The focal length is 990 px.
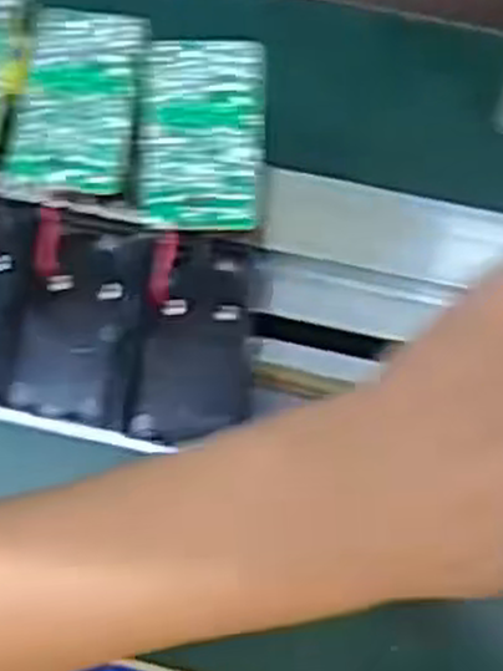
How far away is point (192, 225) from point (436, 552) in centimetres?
13.7

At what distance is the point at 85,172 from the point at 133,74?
0.04 meters

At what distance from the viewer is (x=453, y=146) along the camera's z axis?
422 millimetres

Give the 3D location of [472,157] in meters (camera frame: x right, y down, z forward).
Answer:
(0.094, -0.075, 0.420)

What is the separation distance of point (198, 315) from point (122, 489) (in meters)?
0.08

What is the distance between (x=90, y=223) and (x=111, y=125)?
0.111 ft

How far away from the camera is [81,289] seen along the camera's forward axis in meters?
0.37

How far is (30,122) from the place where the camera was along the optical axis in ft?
1.15

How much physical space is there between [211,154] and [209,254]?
0.04 metres

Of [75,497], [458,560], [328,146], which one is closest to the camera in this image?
[458,560]

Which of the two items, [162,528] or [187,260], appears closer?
[162,528]

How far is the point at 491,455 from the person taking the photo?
27.5 cm

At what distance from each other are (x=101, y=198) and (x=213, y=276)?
0.152ft

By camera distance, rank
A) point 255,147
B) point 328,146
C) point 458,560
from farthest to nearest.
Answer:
point 328,146 > point 255,147 > point 458,560

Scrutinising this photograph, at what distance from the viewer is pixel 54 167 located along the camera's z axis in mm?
348

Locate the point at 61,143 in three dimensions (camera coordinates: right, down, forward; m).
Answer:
(-0.064, -0.064, 0.348)

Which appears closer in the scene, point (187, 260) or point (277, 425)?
point (277, 425)

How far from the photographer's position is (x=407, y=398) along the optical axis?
0.28 metres

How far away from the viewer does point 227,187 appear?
338mm

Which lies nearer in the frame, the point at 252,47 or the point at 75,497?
the point at 75,497

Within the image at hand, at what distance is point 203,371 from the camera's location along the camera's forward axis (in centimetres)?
36.3

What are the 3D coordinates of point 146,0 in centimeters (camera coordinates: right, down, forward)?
(-4.4, -14.3, 44.4)

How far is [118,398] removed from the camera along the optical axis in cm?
34.6
